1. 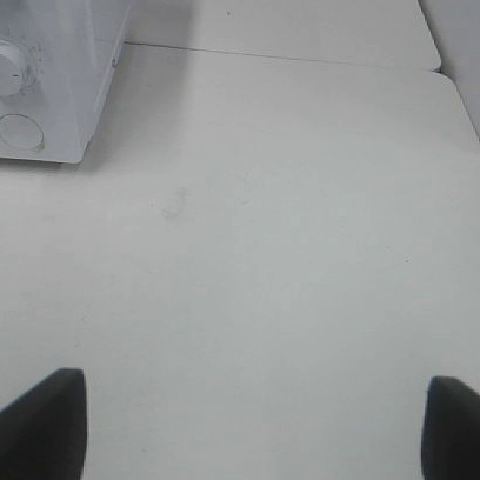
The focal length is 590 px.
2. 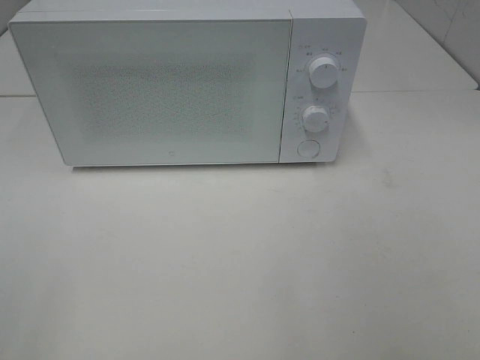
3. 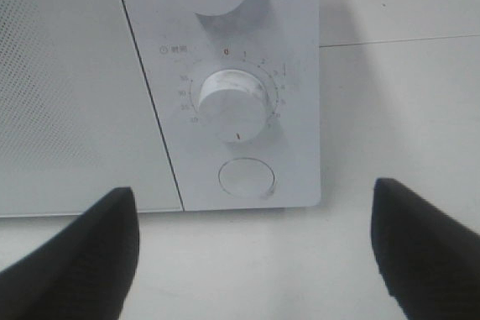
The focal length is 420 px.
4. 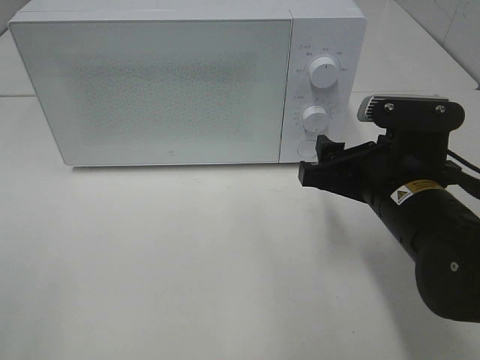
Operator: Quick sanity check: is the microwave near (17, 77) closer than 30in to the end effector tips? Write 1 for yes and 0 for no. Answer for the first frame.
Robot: 1
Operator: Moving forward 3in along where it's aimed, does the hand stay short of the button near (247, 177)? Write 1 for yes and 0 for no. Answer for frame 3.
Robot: 1
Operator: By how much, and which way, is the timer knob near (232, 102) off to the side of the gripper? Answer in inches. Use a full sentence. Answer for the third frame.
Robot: I need to move sideways to line up with the timer knob near (232, 102), and the move is 0.2in to the left.
